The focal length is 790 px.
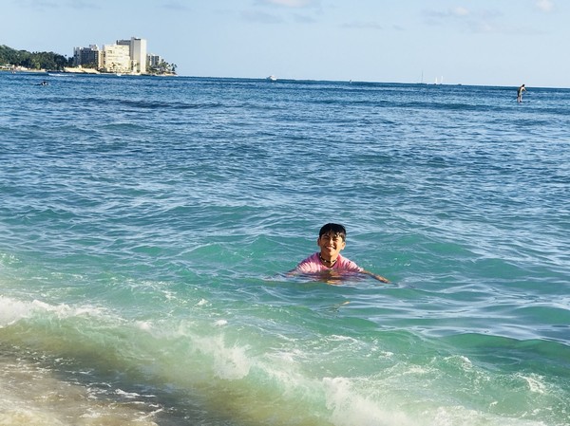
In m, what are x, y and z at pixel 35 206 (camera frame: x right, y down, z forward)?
(-4.45, -0.12, 14.10)

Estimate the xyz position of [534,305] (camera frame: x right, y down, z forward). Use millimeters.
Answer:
(2827, 1045, 8961)

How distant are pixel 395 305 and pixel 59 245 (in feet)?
17.0

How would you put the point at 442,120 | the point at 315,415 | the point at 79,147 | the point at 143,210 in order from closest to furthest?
the point at 315,415 < the point at 143,210 < the point at 79,147 < the point at 442,120

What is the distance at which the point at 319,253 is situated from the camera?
983 centimetres

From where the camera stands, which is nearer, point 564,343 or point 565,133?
point 564,343

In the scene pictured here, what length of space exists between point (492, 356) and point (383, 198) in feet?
28.1

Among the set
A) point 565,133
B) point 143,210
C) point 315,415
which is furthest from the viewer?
point 565,133

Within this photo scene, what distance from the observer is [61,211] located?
45.1 ft

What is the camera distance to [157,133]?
98.4ft

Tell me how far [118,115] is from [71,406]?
115 ft

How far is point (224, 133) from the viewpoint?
99.5 feet

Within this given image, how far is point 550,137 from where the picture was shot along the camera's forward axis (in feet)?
108

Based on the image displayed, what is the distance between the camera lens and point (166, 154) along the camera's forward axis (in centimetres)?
2270

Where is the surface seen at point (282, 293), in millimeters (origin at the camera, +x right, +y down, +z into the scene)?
(-27, 931, 9117)

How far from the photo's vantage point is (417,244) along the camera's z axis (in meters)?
11.7

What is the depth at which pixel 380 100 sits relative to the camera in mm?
78250

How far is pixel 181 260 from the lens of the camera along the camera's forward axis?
1064 centimetres

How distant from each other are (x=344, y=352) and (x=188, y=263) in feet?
12.6

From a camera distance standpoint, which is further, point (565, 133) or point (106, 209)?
point (565, 133)

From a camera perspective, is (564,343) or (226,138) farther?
(226,138)

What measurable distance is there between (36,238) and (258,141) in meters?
15.7

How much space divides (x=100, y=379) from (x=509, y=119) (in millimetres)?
43879
